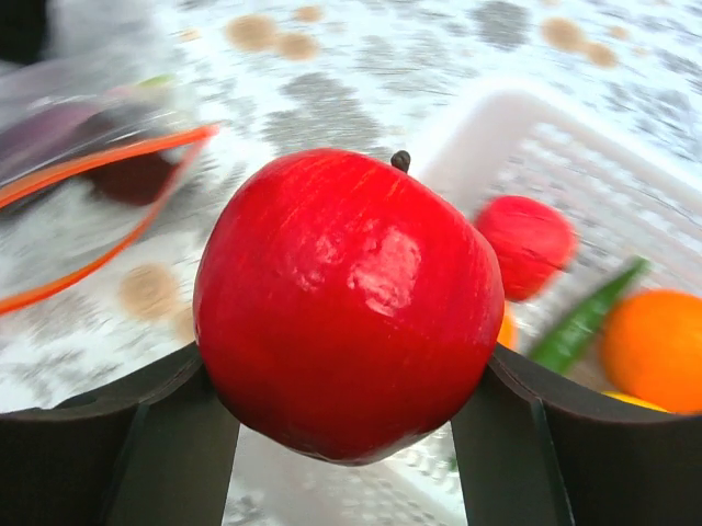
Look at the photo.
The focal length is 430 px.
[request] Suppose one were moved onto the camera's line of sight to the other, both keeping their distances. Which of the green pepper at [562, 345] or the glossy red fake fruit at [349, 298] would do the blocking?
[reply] the glossy red fake fruit
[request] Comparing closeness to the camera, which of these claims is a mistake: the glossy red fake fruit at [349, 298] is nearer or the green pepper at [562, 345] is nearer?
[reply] the green pepper is nearer
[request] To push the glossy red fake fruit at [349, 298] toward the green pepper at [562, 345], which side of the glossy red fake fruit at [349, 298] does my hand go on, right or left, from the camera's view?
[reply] left
